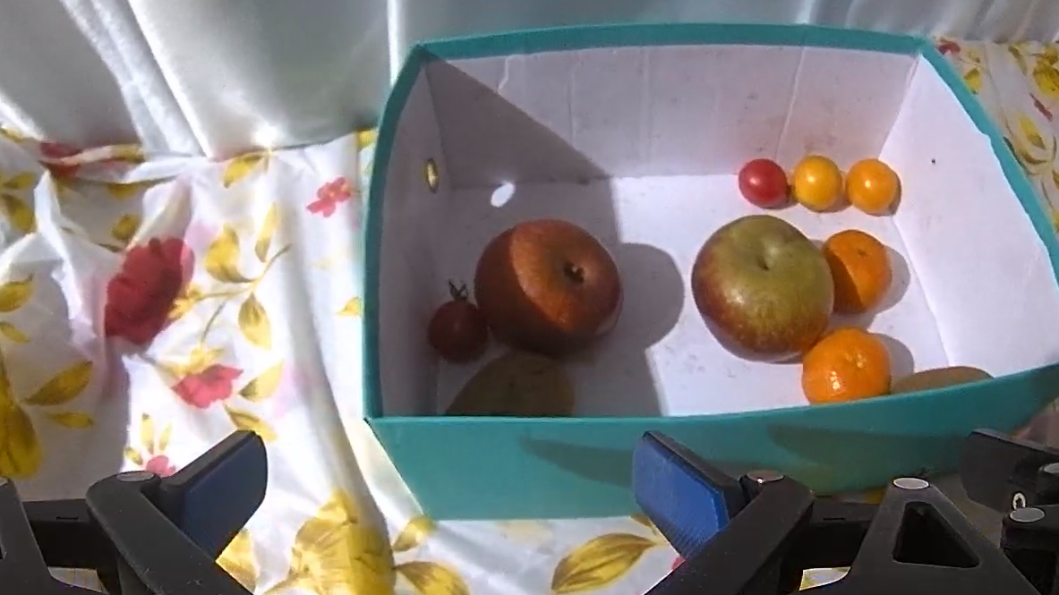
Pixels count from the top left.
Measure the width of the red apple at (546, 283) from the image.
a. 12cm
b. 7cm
b.
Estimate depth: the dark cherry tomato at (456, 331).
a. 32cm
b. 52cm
a.
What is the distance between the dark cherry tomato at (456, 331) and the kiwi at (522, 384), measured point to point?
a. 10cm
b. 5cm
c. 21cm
b.
